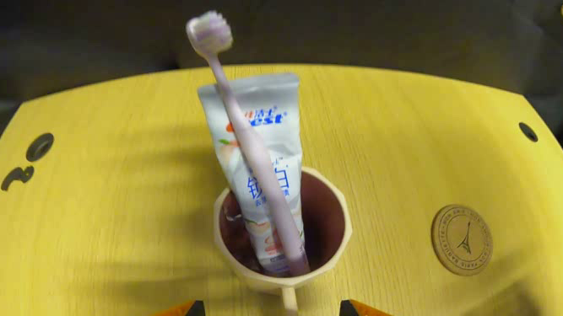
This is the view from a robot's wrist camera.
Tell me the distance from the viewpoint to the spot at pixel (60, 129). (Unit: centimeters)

I'd estimate 28.7cm.

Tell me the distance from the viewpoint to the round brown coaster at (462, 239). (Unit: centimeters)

I'd estimate 23.3cm.

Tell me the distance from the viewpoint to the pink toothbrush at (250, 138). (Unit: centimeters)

I'd estimate 12.6cm.

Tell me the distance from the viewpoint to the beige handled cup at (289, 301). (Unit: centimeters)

I'd estimate 11.8cm.

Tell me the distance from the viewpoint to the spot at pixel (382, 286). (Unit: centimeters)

I'd estimate 20.5cm.

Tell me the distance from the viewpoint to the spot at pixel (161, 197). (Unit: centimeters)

I'd estimate 24.2cm.

